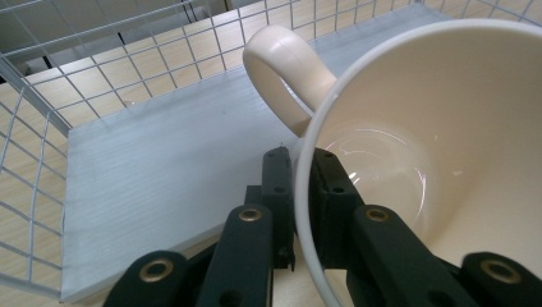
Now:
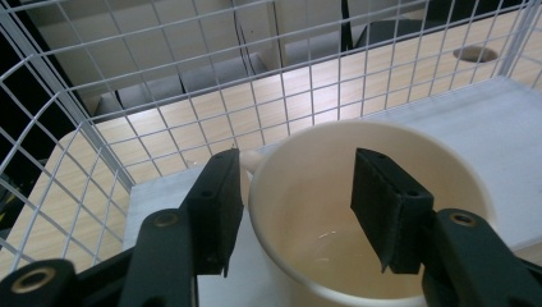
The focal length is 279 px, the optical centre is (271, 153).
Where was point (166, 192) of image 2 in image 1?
[106, 131]
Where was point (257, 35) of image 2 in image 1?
out of view
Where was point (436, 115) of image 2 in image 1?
[359, 40]
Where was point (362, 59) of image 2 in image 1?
out of view
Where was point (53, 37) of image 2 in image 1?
out of view
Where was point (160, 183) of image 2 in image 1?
[98, 123]
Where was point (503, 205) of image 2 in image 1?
hidden
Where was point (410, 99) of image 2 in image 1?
[338, 28]
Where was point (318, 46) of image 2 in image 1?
out of view
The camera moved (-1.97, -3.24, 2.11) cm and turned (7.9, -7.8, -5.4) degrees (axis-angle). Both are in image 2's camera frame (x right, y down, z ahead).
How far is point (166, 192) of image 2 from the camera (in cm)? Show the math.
Same point in image 1: (106, 131)
Lens distortion: small
With the camera's turn undone = (106, 131) rotated by (-7.9, 7.8, 5.4) degrees = (155, 157)
Shift in y = 157 − 192 = -35 px
Pixels from centre = 157 − 153 = 4 px
Depth = (focal length × move down − pixels from centre × move ahead) / shift = (279 × (-3.24) − 4 × 2.11) / (-35) = (-903.96 − 8.44) / (-35) = -912.4 / (-35) = 26.1 cm
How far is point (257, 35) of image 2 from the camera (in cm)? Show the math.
Same point in image 1: out of view, so can't triangulate
Estimated depth ≈ 181.0 cm
